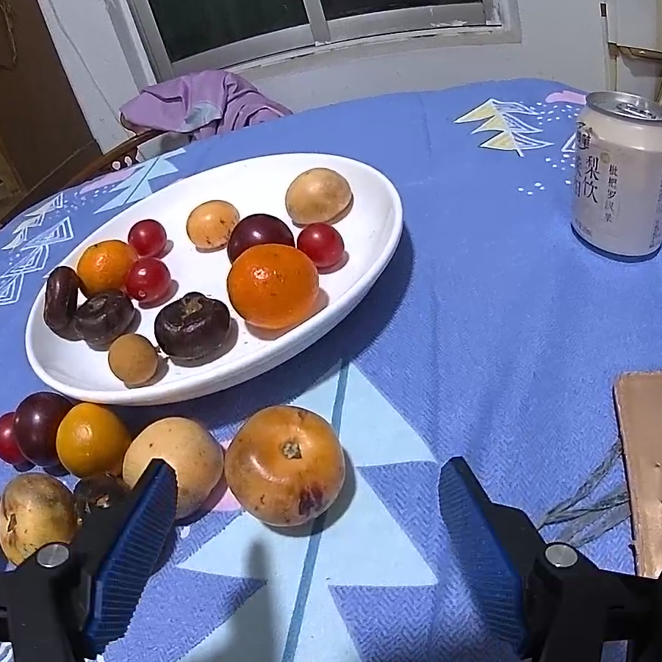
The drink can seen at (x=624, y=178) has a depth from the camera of 0.187m.
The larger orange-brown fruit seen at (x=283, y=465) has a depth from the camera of 0.151m.
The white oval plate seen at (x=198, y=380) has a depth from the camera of 0.183m.
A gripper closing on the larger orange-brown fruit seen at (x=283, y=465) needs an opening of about 0.042m.
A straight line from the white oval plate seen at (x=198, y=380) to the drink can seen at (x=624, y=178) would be 0.238m long.
